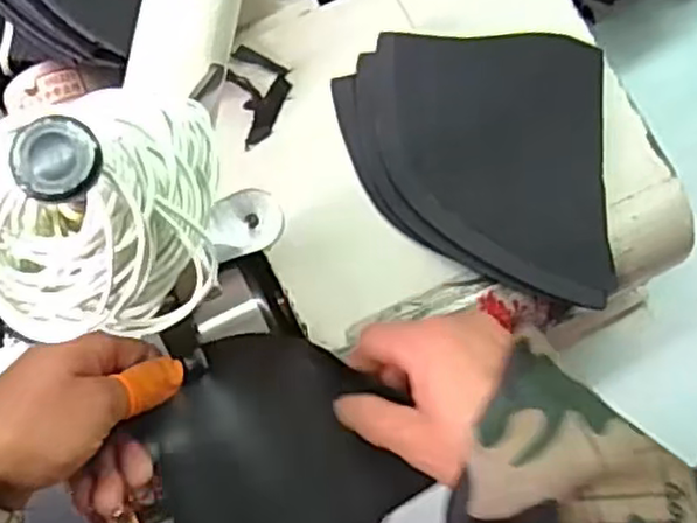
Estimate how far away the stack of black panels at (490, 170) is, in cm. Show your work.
Endpoints: (334, 112), (603, 112)
Real size ~ 14.6 cm
Size in pixels = 603 - 334 = 269 px
Focal length ~ 810 px
Distance = focal length * real size / size in pixels = 810 * 14.6 / 269 = 44.0 cm
